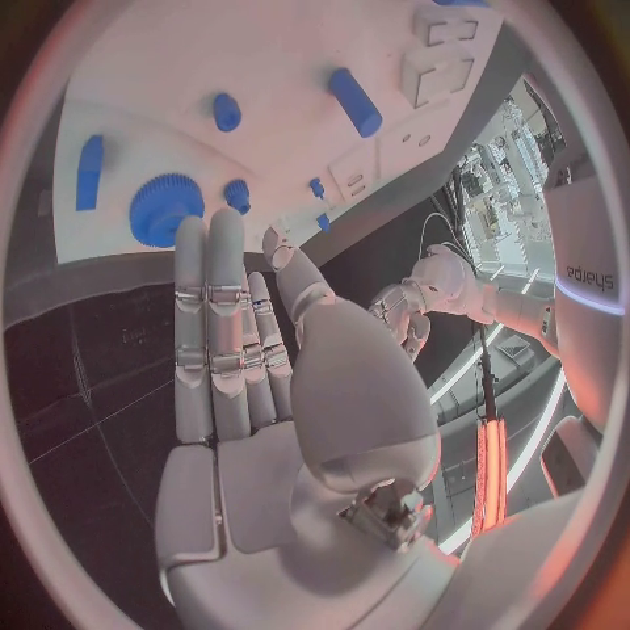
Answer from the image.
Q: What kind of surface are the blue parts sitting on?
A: They are on a smooth, pale white board or tabletop.
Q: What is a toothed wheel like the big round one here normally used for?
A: Transmitting rotation between machine parts
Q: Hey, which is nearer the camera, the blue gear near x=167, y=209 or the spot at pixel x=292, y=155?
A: blue gear near x=167, y=209
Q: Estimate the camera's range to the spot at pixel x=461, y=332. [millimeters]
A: 1182
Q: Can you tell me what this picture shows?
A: A fisheye view shows a grey robotic hand reaching toward a pale board with several blue parts on it, with another robotic hand and part of a robot's body at the right.
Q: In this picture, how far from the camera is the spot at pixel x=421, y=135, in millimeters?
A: 165
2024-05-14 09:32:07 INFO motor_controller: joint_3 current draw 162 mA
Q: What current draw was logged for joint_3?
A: The logged current draw for joint_3 was 162 mA.
